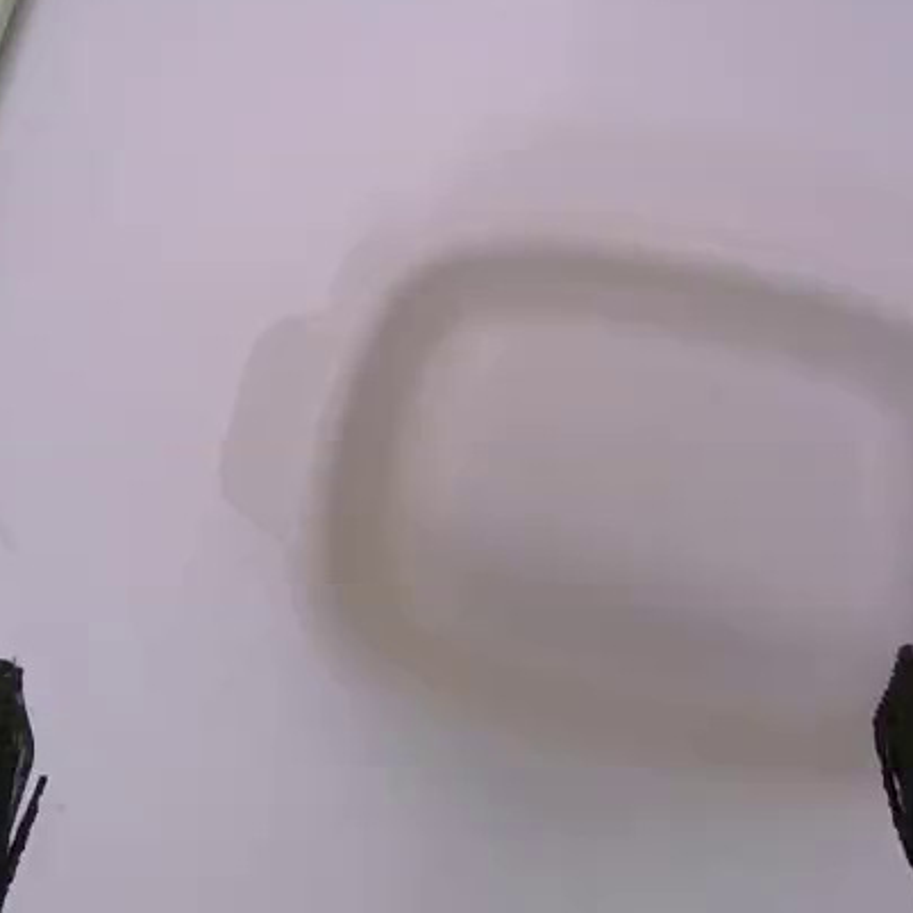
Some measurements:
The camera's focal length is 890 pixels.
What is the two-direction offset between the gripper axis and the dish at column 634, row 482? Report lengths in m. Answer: Go 0.053 m right and 0.075 m down.
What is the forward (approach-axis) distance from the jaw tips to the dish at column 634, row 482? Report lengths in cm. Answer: About 16.1 cm along the axis.
